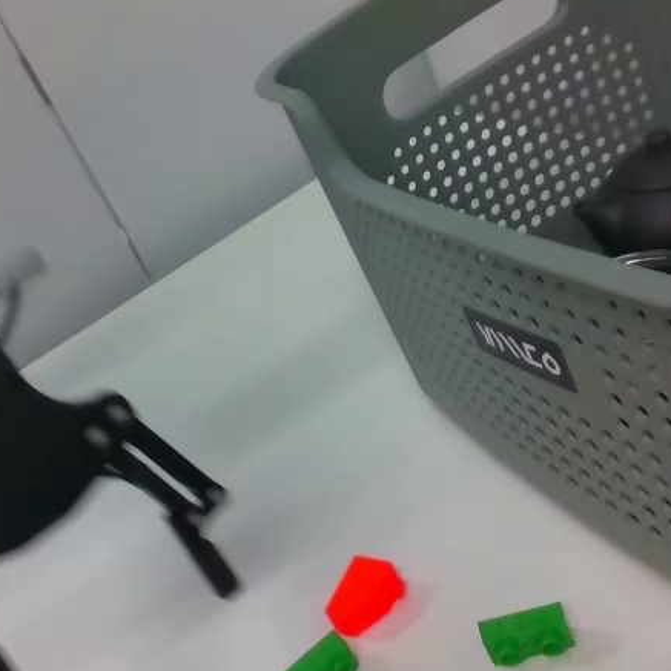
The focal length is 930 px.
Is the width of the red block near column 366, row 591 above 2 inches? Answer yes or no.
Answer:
No
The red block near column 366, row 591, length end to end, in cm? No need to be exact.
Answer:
4 centimeters
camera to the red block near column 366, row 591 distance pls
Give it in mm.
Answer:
400 millimeters
